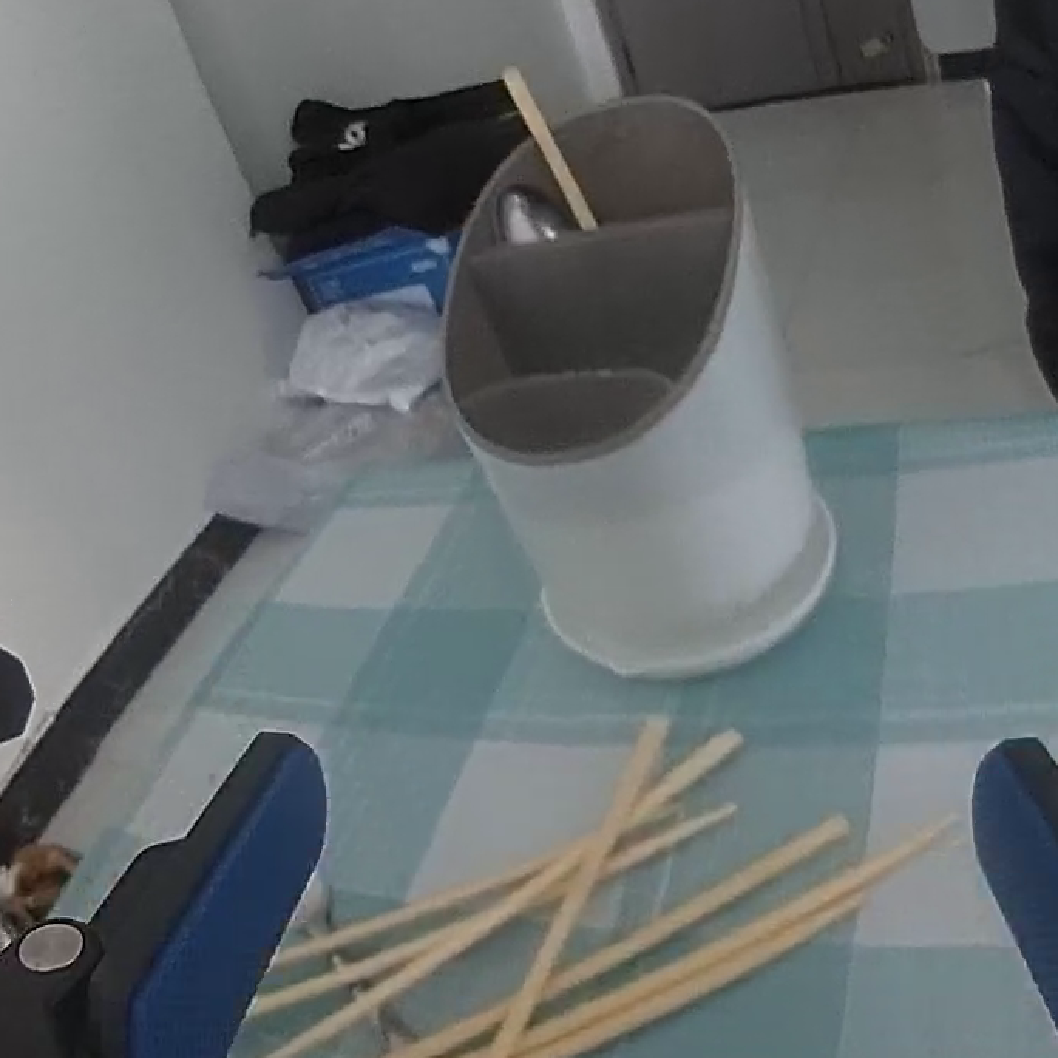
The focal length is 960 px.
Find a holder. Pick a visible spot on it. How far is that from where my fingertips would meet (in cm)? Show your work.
Where the fingertips would meet: at (663, 746), depth ≈ 12.9 cm
Holder: at (644, 467), depth ≈ 27.6 cm
Ahead = object depth - fingertip depth = 27.6 - 12.9 = 14.7 cm
Right of the fingertips ≈ -0.4 cm
Down from the fingertips ≈ -4.1 cm
Straight-line distance = sqrt(ahead^2 + right^2 + down^2) = sqrt(14.7^2 + (-0.4)^2 + (-4.1)^2) = 15.3 cm
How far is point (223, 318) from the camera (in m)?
1.289
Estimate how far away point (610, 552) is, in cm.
29.8
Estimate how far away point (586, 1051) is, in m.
0.225
